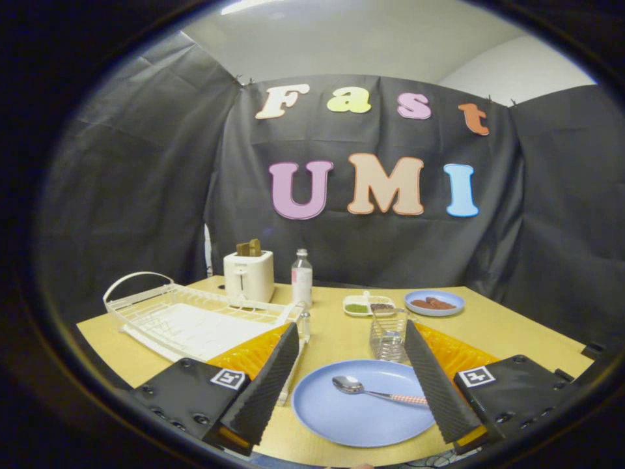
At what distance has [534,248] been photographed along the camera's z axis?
60.5cm

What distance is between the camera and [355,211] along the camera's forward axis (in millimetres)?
988

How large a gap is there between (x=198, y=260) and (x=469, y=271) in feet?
4.508

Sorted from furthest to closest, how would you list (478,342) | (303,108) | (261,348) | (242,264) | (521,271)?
(303,108)
(521,271)
(242,264)
(478,342)
(261,348)

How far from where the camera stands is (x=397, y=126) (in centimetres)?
93.7

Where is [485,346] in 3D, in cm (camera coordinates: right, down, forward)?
(36.2, 28.6, 28.6)

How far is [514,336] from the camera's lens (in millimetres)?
271

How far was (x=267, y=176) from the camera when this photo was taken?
1.020 m

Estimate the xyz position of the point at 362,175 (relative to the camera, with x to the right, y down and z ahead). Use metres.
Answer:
(0.230, -0.330, 0.976)

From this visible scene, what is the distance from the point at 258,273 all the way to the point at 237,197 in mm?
594

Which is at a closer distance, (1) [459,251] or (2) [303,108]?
(1) [459,251]

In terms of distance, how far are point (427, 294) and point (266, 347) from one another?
0.722 metres

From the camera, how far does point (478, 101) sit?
31.86 inches

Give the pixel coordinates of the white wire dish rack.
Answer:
(189, 319)

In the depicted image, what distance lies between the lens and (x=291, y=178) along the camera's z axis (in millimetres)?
1010

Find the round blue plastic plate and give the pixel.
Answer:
(361, 404)

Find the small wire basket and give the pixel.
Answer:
(389, 335)

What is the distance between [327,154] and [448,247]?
0.801 meters

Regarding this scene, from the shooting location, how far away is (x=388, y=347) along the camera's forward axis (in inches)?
12.20

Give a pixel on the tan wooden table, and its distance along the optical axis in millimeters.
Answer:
[521,332], 272 millimeters

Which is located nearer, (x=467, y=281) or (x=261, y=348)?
(x=261, y=348)
